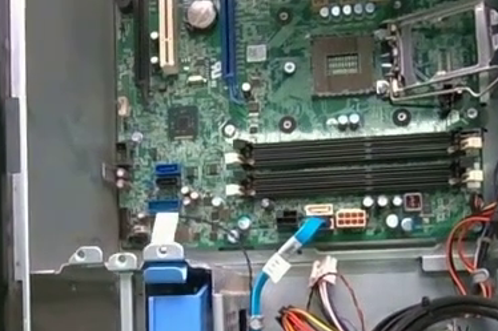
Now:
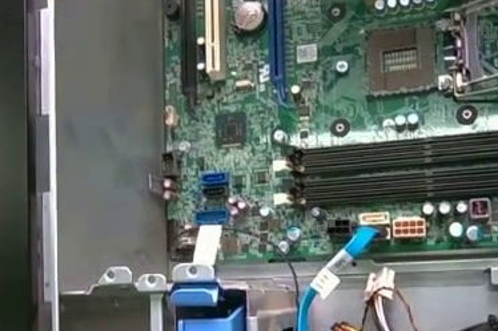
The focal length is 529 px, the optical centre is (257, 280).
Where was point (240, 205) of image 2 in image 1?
[192, 195]
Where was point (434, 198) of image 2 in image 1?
[373, 192]
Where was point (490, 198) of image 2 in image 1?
[422, 193]
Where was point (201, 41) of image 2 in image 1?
[155, 36]
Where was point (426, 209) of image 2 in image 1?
[366, 202]
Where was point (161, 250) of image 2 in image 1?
[114, 238]
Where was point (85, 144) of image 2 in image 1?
[44, 130]
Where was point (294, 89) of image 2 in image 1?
[245, 87]
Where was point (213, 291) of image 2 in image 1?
[183, 269]
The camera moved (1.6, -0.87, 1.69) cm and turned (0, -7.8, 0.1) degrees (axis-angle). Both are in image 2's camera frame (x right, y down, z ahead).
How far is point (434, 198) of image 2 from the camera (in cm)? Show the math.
In image 1: (373, 192)
Lens distortion: small
Corrected for the turn = (373, 192) rotated by (0, 7.8, -0.1) degrees = (451, 188)
Shift in x = 451 − 434 = 17 px
Pixels from centre = 451 − 257 = 194 px
Depth = (focal length × move right − pixels from centre × move ahead) ÷ shift = (529 × 1.6 − 194 × 1.69) ÷ 17 = (846.4 − 327.86) ÷ 17 = 518.54 ÷ 17 = 30.5 cm
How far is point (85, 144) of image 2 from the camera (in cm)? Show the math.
In image 1: (44, 130)
Lens distortion: small
Corrected for the turn = (44, 130) rotated by (0, 7.8, -0.1) degrees = (124, 137)
Shift in x = 124 − 85 = 39 px
Pixels from centre = 124 − 257 = -133 px
Depth = (focal length × move right − pixels from centre × move ahead) ÷ shift = (529 × 1.6 − (-133) × 1.69) ÷ 39 = (846.4 − (-224.77)) ÷ 39 = 1071.17 ÷ 39 = 27.5 cm
